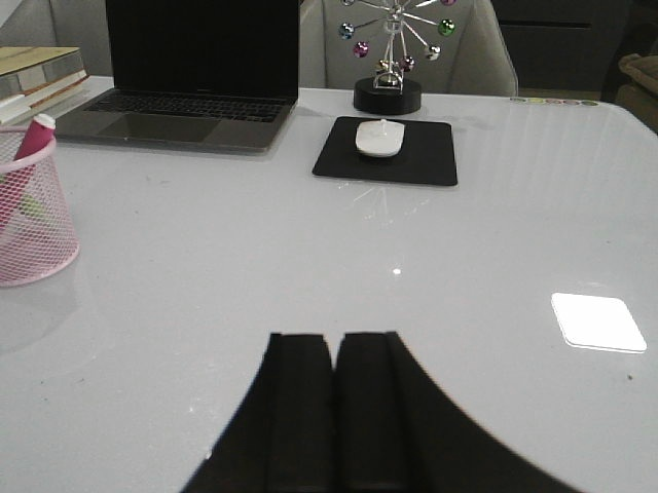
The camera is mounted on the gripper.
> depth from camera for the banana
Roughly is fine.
I can't spot any banana.
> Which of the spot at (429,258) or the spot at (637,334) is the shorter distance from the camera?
Should be the spot at (637,334).
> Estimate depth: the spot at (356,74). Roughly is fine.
I'd estimate 1.04 m.
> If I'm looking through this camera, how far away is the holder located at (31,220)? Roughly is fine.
Estimated at 0.38 m.
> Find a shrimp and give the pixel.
This photo doesn't show any shrimp.
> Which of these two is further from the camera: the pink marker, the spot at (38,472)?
Probably the pink marker.
